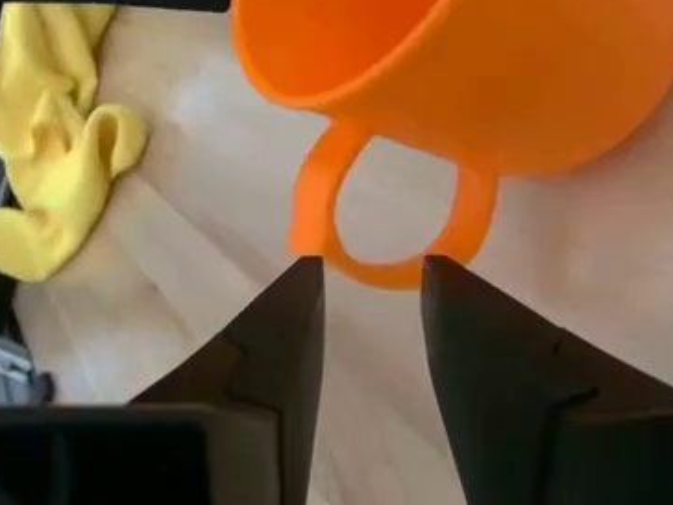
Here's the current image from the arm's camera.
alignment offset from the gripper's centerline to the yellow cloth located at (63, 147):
0.216 m left; 0.089 m down
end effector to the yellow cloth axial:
0.355 m
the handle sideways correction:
0.013 m left
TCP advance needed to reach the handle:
0.032 m
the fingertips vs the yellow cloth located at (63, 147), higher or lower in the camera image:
lower
